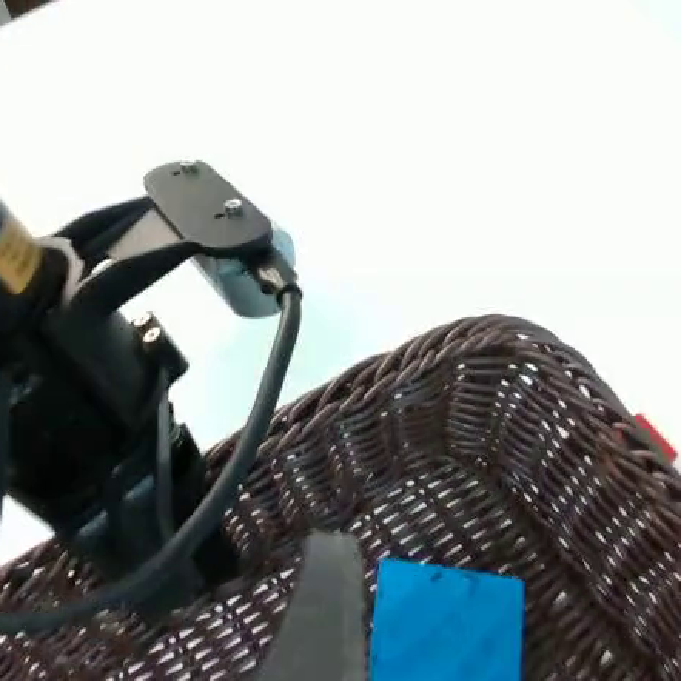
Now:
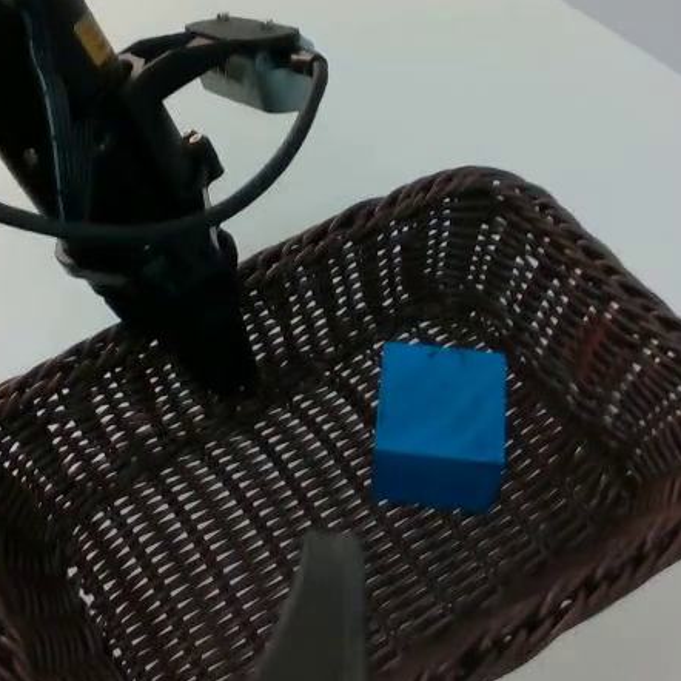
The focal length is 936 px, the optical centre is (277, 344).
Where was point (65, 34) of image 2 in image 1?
out of view
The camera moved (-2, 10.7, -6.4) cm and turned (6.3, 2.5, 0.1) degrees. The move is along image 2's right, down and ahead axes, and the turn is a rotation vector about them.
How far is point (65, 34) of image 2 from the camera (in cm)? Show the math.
Match in image 1: out of view, so can't triangulate
Depth by eye ≈ 31.0 cm
